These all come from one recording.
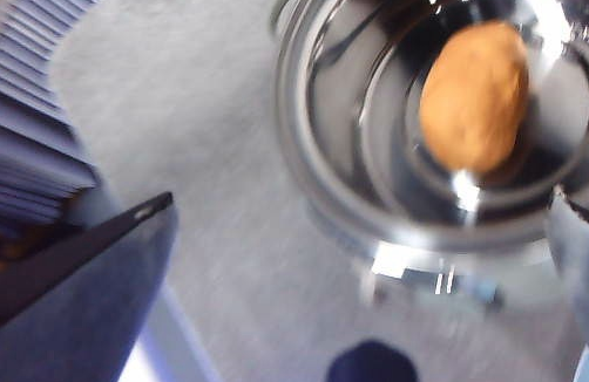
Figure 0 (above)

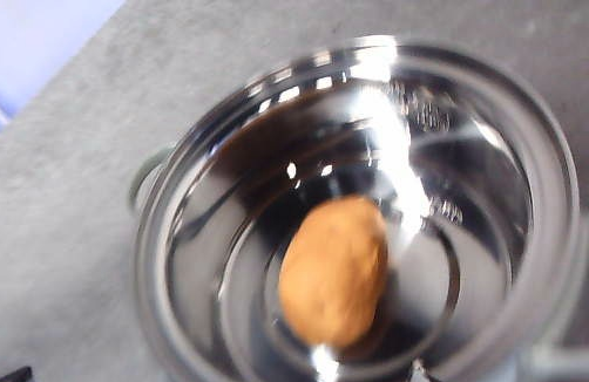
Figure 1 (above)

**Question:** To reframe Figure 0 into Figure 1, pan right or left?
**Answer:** right

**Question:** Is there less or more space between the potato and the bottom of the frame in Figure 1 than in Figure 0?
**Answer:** less

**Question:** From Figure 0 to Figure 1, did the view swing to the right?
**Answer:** yes

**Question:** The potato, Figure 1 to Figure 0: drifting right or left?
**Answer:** right

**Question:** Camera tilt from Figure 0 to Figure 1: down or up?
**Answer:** up

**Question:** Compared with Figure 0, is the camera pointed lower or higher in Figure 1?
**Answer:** higher

